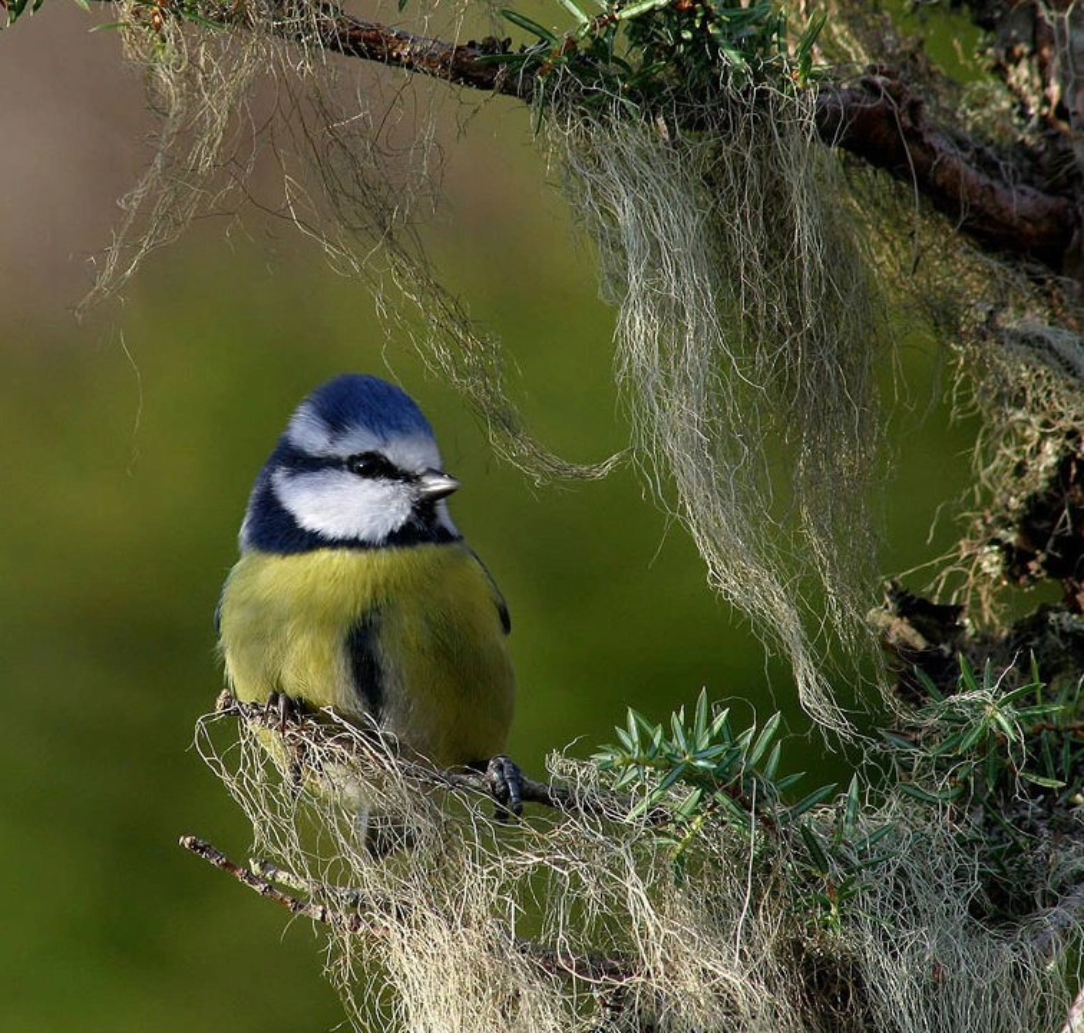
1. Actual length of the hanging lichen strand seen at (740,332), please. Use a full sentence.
The estimate for the length of the hanging lichen strand seen at (740,332) is 116 mm.
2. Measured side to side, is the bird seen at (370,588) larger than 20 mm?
yes
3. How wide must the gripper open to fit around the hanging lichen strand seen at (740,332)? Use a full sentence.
Side to side, the width of the hanging lichen strand seen at (740,332) is about 42 mm.
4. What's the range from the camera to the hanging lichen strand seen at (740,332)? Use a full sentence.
Seen from the camera, the hanging lichen strand seen at (740,332) lies at a depth of 380 mm.
